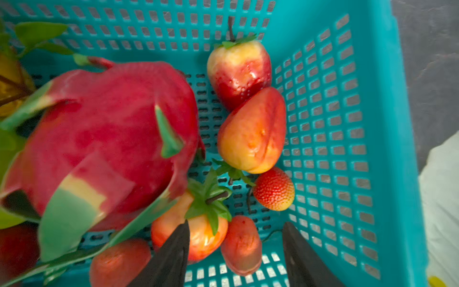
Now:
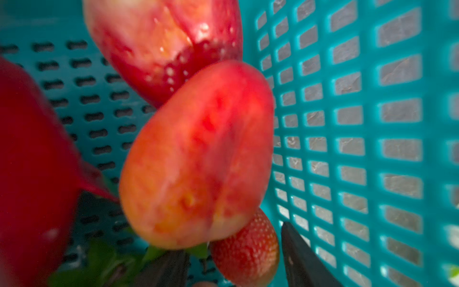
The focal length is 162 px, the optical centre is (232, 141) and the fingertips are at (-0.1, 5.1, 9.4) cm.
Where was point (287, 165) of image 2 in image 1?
[292, 154]
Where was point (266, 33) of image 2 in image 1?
[280, 75]
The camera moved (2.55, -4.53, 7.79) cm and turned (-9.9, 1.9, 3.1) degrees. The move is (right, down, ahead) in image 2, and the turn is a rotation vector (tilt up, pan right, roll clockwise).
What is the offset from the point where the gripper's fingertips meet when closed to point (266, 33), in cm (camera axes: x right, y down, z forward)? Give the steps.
In image 1: (280, 75)
Lens distortion: small
Without the rotation = (280, 75) rotated by (9.9, -1.9, -3.1) degrees = (274, 38)
Parallax in x = 274 − 266 = 8 px, too small to triangulate
Estimated depth ≈ 8.6 cm
Right of the camera ≈ 1.8 cm
Down from the camera ≈ -5.4 cm
From the fingertips = (right, down, depth) − fingertips = (1.8, -5.4, 8.6) − (-0.1, 5.1, 9.4) = (1.9, -10.5, -0.8) cm
Would closing now pinch that exact spot? no
